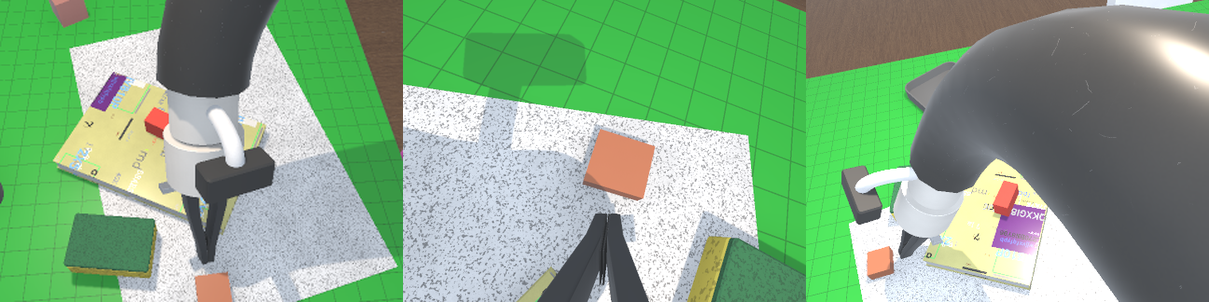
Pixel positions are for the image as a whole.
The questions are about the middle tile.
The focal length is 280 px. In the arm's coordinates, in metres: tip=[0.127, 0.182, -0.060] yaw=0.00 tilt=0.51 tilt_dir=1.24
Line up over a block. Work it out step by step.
Block: at (620, 165)
Where the gripper would land: (605, 227)
Gap right in the picture ≈ 0.005 m
Gap up in the picture ≈ 0.033 m
Picture right, in the arm's axes = (cos(yaw), sin(yaw)) = (cos(0.00), sin(0.00)) = (1.000, 0.000)
Picture up, in the arm's axes = (-sin(yaw), cos(yaw)) = (0.000, 1.000)
Move = gap right × picture right + gap up × picture up = 0.005 × (1.000, 0.000) + 0.033 × (0.000, 1.000) = (0.005, 0.033) m
New position = tip + move = (0.127, 0.182) + (0.005, 0.033) = (0.132, 0.215) m
Distance to move = √(0.005² + 0.033²) = 0.033 m
Lined up before moving (within 0.02 m)? 0.033 ≥ 0.02, so no
